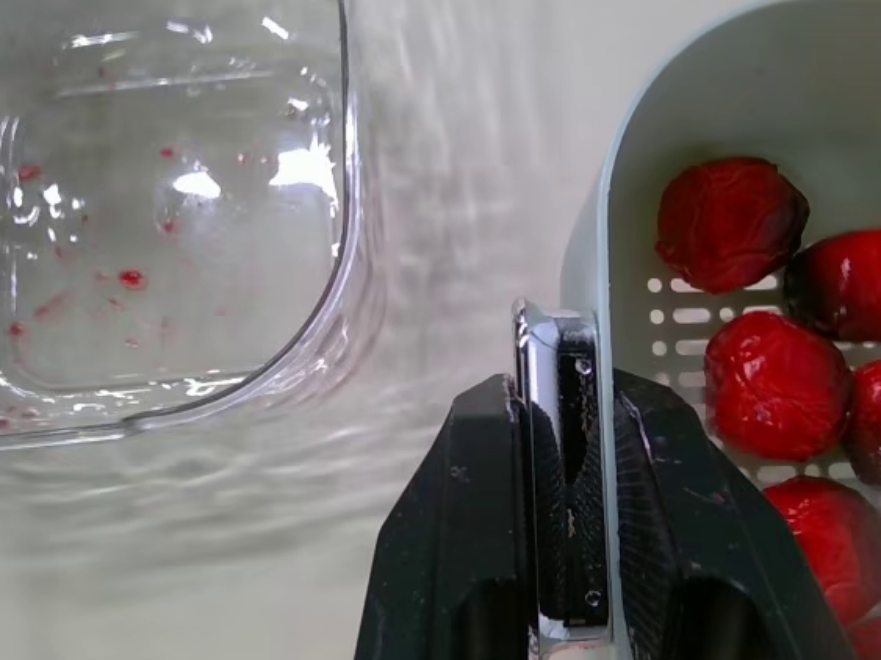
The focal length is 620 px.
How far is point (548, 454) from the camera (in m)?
0.08
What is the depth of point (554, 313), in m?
0.08
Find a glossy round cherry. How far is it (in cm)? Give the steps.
Location: (731, 216)
Edges: (676, 271), (780, 173)
Size in the image = sqrt((780 - 676)^2 + (271 - 173)^2) = 143 px
Actual size: about 2.8 cm
Distance from the camera = focal length * actual size / size in the image = 620 * 2.8 / 143 = 12.1 cm
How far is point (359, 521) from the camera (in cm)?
17.7
